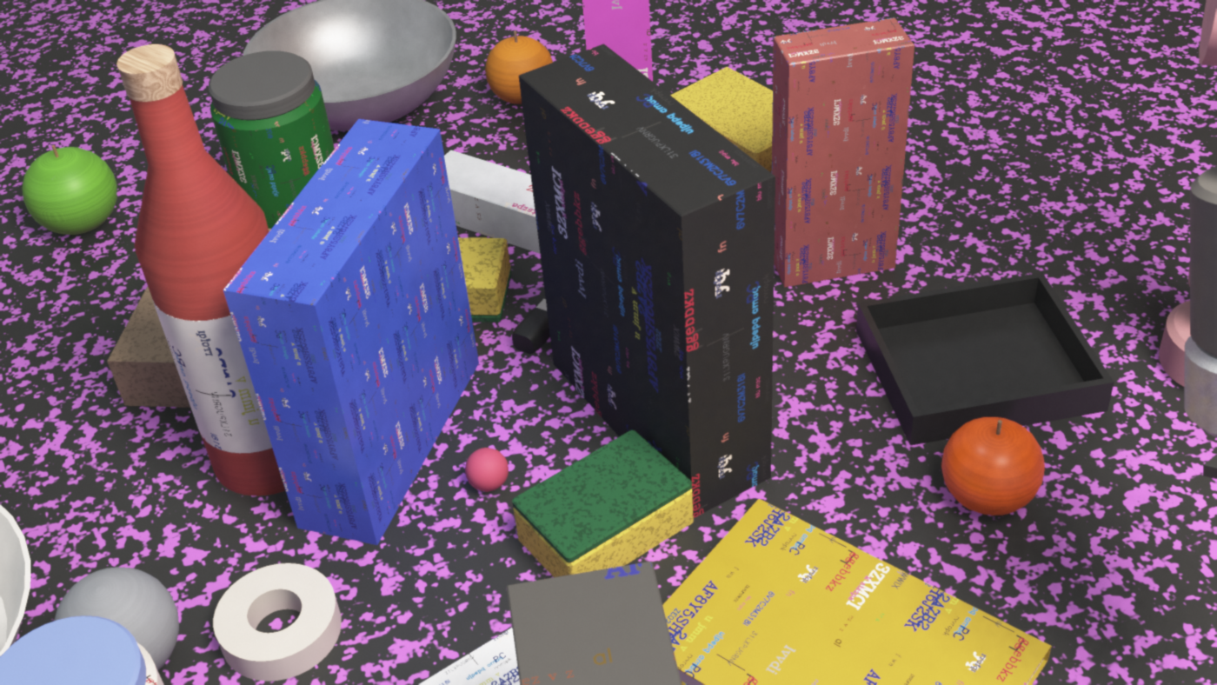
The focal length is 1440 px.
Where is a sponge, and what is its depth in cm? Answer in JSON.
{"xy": [604, 508], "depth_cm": 85.7}
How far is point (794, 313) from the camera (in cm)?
103.6
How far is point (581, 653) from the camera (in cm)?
61.2
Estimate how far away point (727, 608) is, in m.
0.825
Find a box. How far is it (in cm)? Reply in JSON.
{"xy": [839, 149], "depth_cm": 98.5}
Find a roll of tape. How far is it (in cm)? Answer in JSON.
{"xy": [284, 644], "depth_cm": 82.0}
